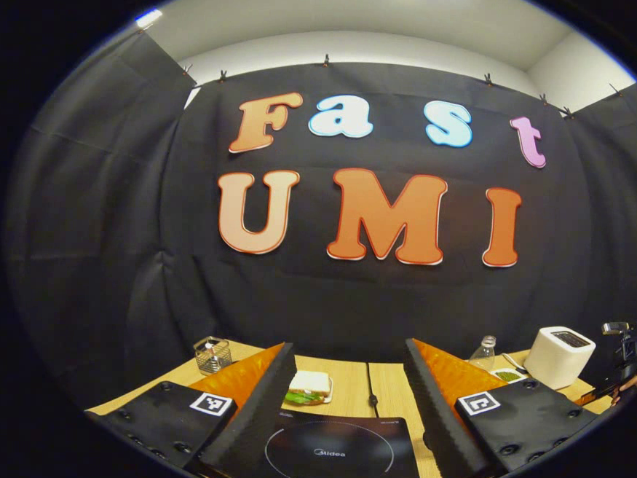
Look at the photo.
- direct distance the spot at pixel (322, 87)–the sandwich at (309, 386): 108.8 centimeters.
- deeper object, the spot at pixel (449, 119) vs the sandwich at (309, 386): The spot at pixel (449, 119).
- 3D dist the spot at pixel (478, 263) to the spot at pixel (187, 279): 103.0 centimeters.
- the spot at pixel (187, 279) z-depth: 79.4 centimeters.
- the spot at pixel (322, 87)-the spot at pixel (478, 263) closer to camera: The spot at pixel (478, 263).
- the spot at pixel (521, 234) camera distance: 54.4 centimeters.
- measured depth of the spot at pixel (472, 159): 59.8 centimeters.
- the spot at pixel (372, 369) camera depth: 58.2 centimeters.
